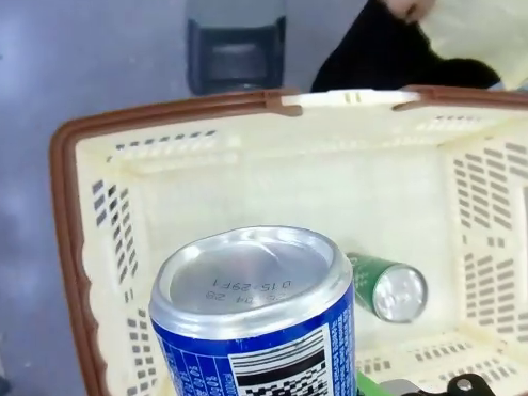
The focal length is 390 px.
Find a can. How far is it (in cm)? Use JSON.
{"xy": [252, 302], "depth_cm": 8.6}
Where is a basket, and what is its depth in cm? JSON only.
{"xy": [447, 181], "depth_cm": 42.2}
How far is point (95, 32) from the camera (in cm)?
89.5
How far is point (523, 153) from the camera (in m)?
0.277
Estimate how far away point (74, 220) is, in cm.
22.1
